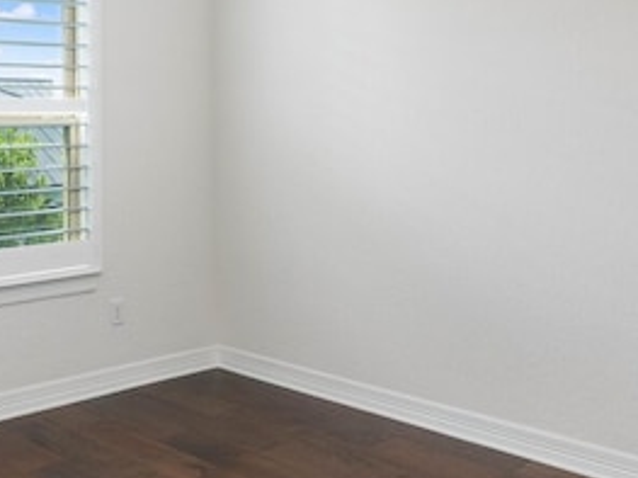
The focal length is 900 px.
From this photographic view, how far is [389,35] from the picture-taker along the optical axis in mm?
3975

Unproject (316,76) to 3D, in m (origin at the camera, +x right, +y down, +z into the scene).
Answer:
(-0.01, -0.77, 4.24)

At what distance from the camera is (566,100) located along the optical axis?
11.6 ft

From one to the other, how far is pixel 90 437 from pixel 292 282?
4.17 feet

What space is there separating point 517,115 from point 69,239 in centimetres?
199

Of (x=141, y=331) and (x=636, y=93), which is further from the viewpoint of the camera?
(x=141, y=331)

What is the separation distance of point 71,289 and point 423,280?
1.55 metres

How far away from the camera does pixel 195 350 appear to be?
469 centimetres

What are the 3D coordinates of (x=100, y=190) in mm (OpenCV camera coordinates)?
(-1015, -220, 4095)

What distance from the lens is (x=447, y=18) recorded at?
379 cm

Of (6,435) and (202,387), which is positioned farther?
(202,387)

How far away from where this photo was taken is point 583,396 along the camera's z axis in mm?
3606

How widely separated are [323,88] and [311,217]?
608 mm

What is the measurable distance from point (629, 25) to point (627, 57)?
4.3 inches

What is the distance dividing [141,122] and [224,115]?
19.9 inches

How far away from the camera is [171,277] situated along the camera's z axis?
4515mm

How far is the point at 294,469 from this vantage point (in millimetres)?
3489

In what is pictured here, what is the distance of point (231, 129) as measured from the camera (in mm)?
4586

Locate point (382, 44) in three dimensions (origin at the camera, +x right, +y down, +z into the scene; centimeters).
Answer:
(27, -86, 400)

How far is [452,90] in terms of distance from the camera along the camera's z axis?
3.81m

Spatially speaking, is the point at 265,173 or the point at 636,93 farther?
the point at 265,173
